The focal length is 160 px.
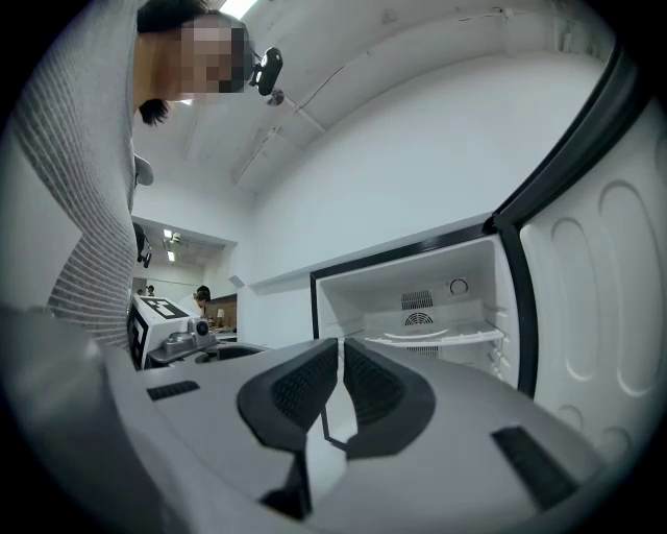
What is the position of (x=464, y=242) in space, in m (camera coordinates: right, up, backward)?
(0.206, 0.034, -0.209)

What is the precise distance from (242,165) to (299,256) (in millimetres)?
2156

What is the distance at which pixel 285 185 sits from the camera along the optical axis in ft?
6.570

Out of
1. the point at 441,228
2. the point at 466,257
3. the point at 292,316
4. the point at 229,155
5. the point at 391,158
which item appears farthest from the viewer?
the point at 229,155

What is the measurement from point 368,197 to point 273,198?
1.588m

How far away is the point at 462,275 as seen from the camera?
1.172 ft

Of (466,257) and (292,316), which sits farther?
(292,316)

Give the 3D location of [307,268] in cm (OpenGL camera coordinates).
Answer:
(-25.1, -4.7, -143.3)

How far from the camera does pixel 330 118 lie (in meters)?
1.526

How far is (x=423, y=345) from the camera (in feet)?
0.839

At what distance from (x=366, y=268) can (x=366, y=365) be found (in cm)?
24.0

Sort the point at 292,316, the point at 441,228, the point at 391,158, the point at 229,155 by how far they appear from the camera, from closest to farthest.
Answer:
the point at 441,228, the point at 391,158, the point at 292,316, the point at 229,155

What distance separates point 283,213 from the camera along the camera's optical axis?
6.063 feet

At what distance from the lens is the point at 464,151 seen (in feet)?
2.398

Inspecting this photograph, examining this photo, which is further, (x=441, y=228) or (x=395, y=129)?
(x=395, y=129)

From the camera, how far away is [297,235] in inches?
62.38

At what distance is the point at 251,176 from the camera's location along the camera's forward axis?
2298 mm

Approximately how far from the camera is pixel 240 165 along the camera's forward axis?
220.1 centimetres

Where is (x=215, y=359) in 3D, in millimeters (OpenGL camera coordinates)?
(-134, -107, -134)

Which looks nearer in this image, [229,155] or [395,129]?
[395,129]

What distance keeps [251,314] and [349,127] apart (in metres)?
2.734

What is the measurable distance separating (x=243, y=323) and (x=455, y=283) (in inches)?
106.39

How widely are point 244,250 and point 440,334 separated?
2632 millimetres
